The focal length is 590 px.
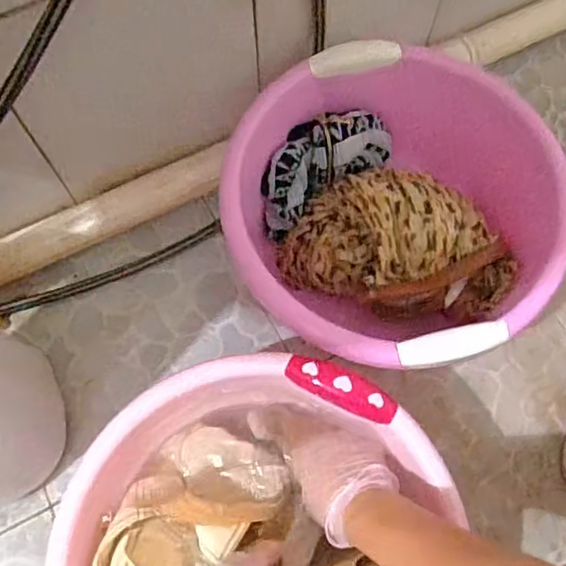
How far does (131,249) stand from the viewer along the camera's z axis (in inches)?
27.68

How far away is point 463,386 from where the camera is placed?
65.5cm

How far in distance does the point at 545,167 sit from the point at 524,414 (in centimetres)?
26.4

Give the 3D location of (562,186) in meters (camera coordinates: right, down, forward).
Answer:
(0.270, -0.093, 0.569)

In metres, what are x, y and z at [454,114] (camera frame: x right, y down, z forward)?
(0.182, -0.179, 0.625)

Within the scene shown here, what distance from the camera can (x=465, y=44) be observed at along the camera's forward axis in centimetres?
75.4

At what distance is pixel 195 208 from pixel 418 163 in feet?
0.881

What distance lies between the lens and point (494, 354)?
66.2cm

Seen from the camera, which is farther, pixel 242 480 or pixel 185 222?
pixel 185 222

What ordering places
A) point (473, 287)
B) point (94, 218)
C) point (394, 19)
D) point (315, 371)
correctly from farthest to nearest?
point (394, 19), point (94, 218), point (473, 287), point (315, 371)

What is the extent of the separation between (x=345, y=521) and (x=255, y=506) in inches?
3.46

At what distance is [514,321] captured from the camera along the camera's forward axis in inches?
20.50

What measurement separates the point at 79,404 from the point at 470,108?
527mm

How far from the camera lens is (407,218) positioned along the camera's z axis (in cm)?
60.3

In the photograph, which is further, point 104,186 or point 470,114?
point 104,186

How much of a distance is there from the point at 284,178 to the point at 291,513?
1.138 feet

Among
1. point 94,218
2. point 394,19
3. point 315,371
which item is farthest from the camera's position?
point 394,19

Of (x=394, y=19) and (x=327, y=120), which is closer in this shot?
(x=327, y=120)

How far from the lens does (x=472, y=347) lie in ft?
1.712

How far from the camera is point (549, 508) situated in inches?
23.98

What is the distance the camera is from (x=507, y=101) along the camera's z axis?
0.583m

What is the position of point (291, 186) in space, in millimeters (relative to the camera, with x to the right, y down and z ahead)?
(9, -108, 657)

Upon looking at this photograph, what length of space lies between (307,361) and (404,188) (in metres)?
0.226
